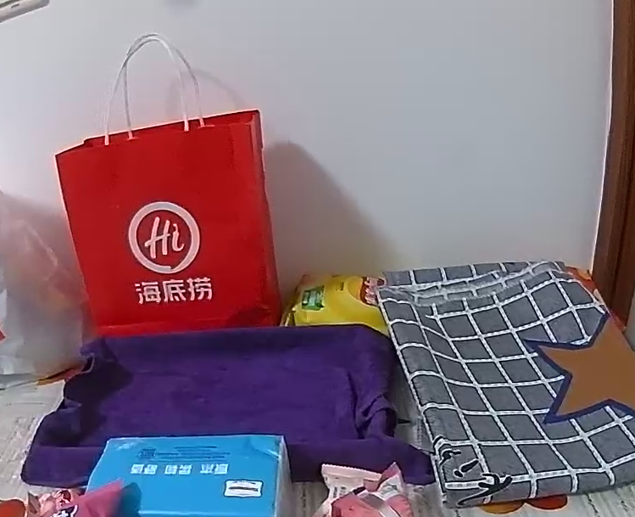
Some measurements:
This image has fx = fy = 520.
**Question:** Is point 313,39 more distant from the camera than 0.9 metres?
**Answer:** no

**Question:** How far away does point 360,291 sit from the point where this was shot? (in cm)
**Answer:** 64.9 centimetres

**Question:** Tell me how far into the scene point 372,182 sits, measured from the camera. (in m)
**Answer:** 0.675 metres

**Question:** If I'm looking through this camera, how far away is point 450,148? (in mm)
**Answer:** 659 millimetres

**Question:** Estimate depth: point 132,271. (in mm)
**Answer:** 586 millimetres

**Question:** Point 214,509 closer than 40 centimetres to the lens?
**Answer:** yes

